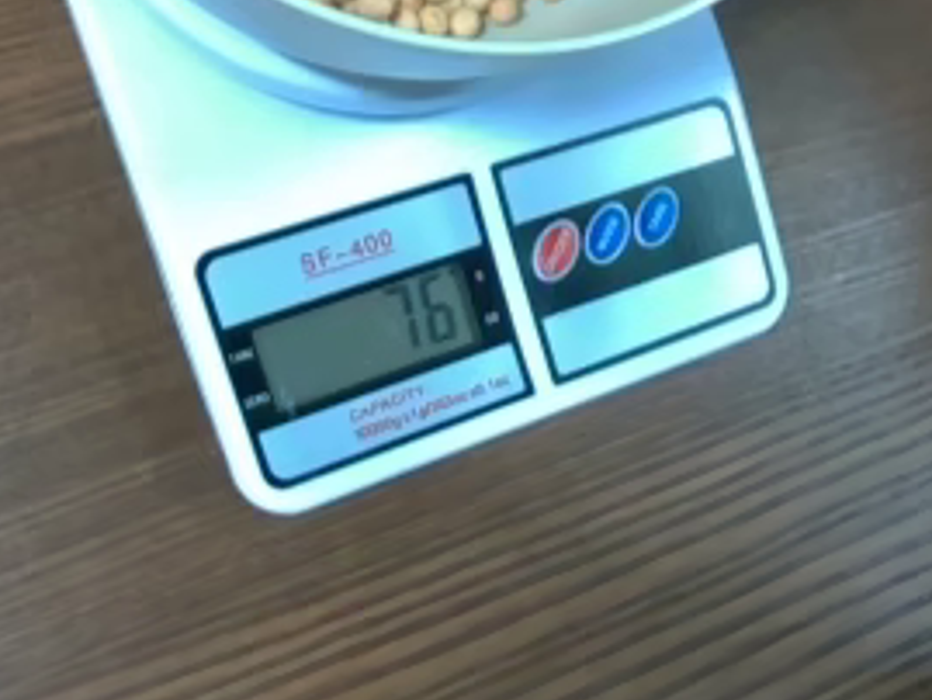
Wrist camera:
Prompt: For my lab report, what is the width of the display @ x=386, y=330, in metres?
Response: approx. 0.021m

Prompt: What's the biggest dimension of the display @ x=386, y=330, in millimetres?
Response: approx. 51mm

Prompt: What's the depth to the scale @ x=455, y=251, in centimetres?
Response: approx. 26.4cm

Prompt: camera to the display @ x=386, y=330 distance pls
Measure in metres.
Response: approx. 0.259m

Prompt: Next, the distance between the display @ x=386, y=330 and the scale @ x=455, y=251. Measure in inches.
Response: approx. 1.0in

